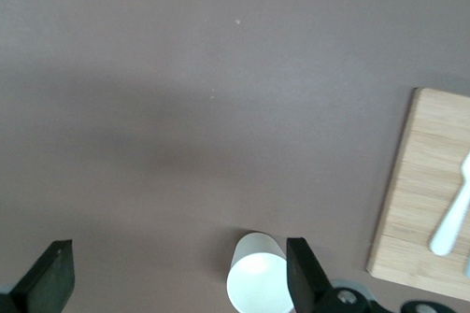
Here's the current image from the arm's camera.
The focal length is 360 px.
- Say how the jaws should travel, in their own frame, to arrive at the cup at [258, 289]. I need it in centimetres. Format: JSON Use signs: + is right and down and forward.
- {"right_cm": 7.7, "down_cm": 17.6, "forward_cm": 23.8}
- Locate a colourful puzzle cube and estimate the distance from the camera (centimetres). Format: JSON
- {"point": null, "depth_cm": null}
